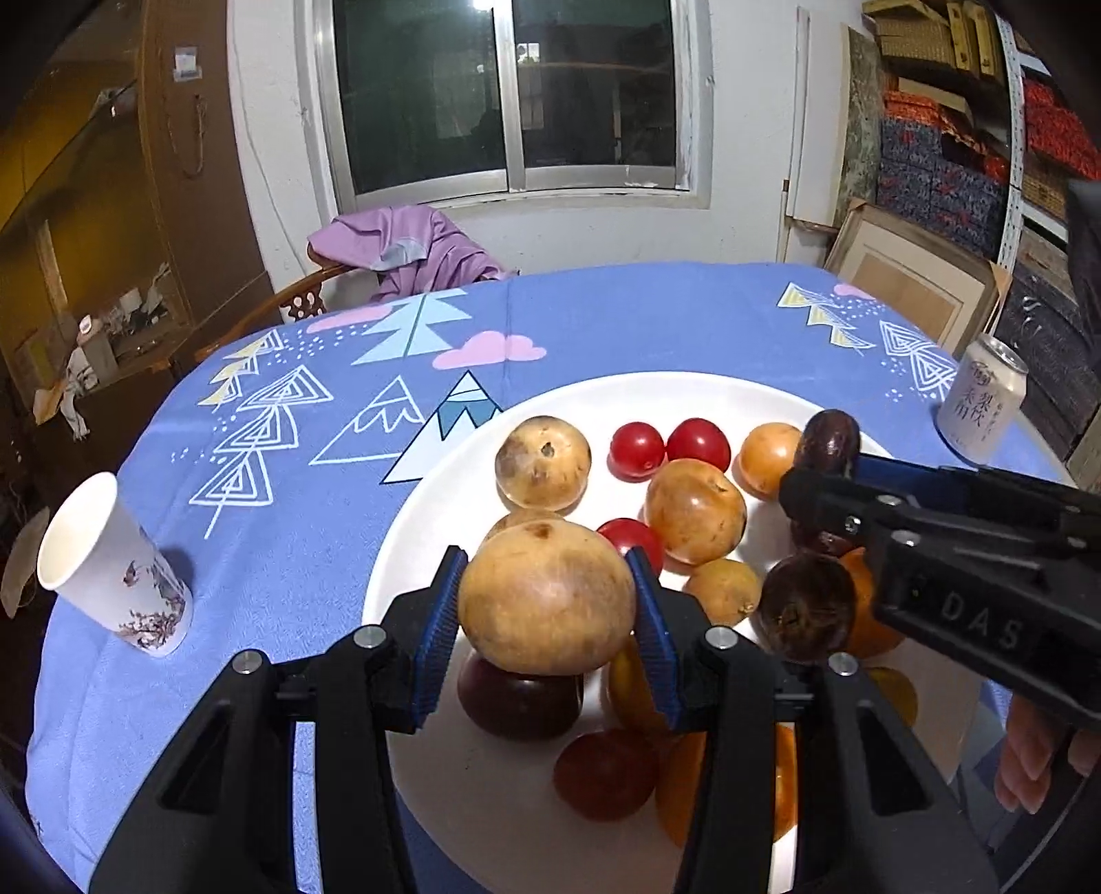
Based on the photo, is the tan round fruit at (544,594) narrow enough to grip with fingers that open to 2 centimetres? (Y/N)
Answer:
N
Which way, up or down in the image, would the tan round fruit at (544,594) have to slide to end up at the white plate at (479,793)?
Answer:
down
